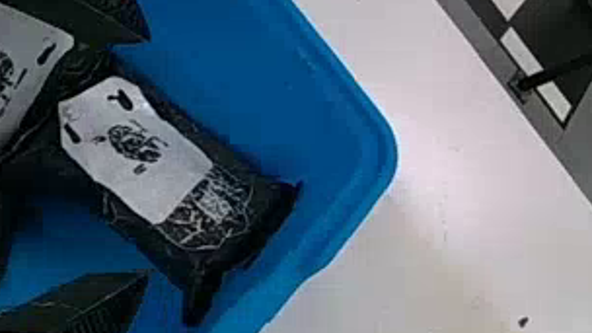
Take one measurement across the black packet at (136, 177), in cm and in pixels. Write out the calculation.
Physical size ≈ 10.4 cm
Edge pixels: (53, 115), (249, 262)
Apparent size = √((249 - 53)² + (262 - 115)²) = 245 px
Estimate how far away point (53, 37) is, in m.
0.17
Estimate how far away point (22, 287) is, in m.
0.20
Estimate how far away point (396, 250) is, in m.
0.28
